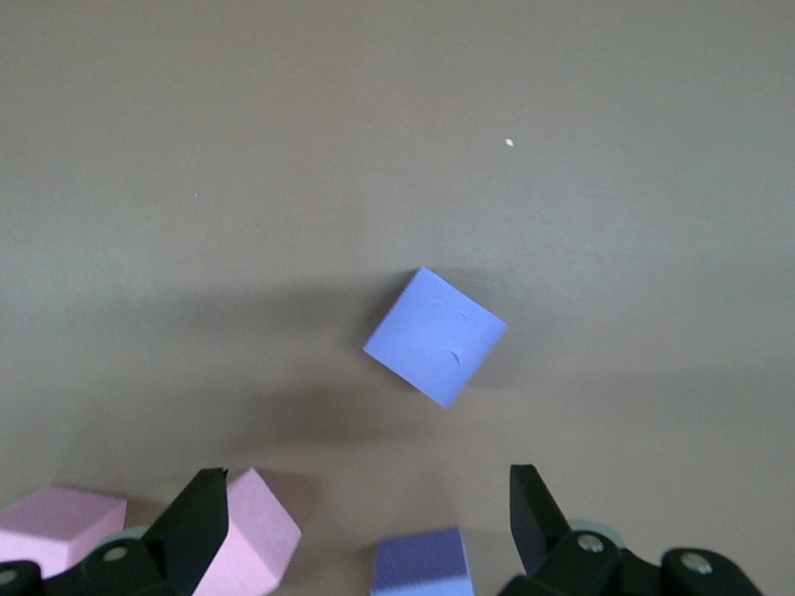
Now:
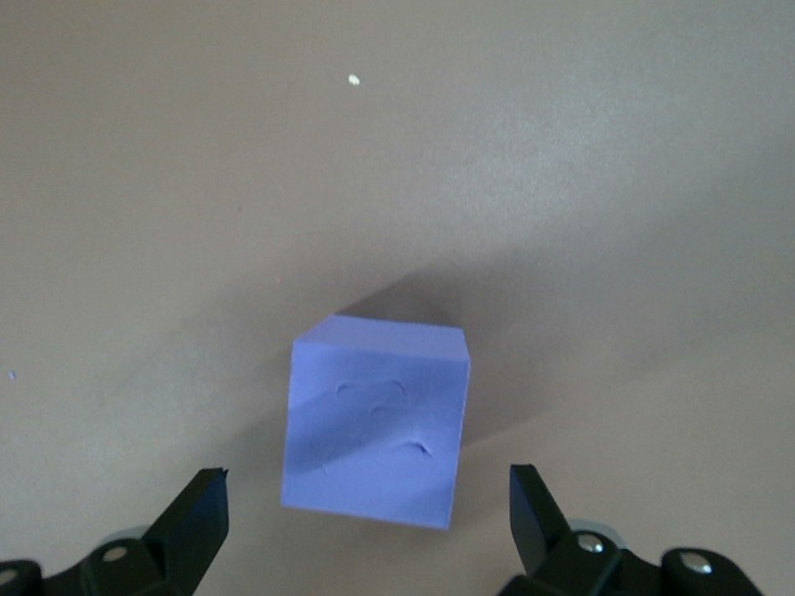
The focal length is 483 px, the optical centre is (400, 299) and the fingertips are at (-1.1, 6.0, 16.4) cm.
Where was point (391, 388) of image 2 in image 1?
[460, 318]
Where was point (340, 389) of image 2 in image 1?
[433, 304]
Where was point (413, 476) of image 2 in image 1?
[444, 370]
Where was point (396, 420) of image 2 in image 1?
[453, 336]
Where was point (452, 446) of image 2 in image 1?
[474, 366]
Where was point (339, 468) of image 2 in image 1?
[407, 345]
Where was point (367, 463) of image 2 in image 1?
[424, 350]
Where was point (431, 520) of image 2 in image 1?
[439, 399]
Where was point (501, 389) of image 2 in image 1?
[498, 362]
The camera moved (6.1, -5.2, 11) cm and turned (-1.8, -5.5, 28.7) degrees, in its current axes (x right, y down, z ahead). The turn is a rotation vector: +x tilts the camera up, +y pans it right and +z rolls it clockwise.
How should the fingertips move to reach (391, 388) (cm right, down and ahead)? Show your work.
Same point in image 1: (460, 318)
Lens distortion: small
Corrected for the turn = (460, 318) rotated by (1.8, 5.5, -28.7) degrees = (504, 260)
Shift in y = 260 - 388 = -128 px
Pixels from centre = 260 - 299 = -39 px
Depth = (focal length * move down - pixels from centre * move ahead) / shift = (483 * (-5.2) - (-39) * 11) / (-128) = (-2511.6 - (-429)) / (-128) = -2082.6 / (-128) = 16.3 cm
Right of the camera = (x - centre x) * depth / focal length = (391 - 400) * 16.3 / 483 = -0.3 cm
Down from the camera = (y - centre y) * depth / focal length = (388 - 299) * 16.3 / 483 = 3.0 cm
Offset = (right, down, depth) - fingertips = (-0.3, 3.0, 16.3) - (-1.1, 6.0, 16.4) = (0.8, -3.0, -0.1) cm
Would closing now pinch that exact spot? no
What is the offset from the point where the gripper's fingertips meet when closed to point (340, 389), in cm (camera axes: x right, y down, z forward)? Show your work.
Same point in image 1: (433, 304)
Lens distortion: small
Corrected for the turn = (433, 304) rotated by (1.8, 5.5, -28.7) degrees = (473, 261)
Shift in x = 473 - 340 = 133 px
Pixels from centre = 473 - 400 = 73 px
Depth = (focal length * move right - pixels from centre * move ahead) / shift = (483 * 6.1 - 73 * 11) / 133 = (2946.3 - 803) / 133 = 2143.3 / 133 = 16.1 cm
Right of the camera = (x - centre x) * depth / focal length = (340 - 400) * 16.1 / 483 = -2.0 cm
Down from the camera = (y - centre y) * depth / focal length = (389 - 299) * 16.1 / 483 = 3.0 cm
Offset = (right, down, depth) - fingertips = (-2.0, 3.0, 16.1) - (-1.1, 6.0, 16.4) = (-0.9, -3.0, -0.3) cm
Would closing now pinch that exact spot? no
